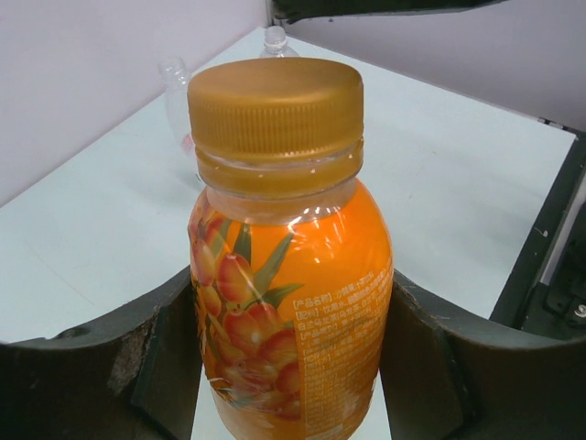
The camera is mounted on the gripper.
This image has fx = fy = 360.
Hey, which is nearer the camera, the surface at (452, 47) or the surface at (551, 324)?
the surface at (551, 324)

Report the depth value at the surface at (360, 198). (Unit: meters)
~0.095 meters

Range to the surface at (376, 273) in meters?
~0.092 meters

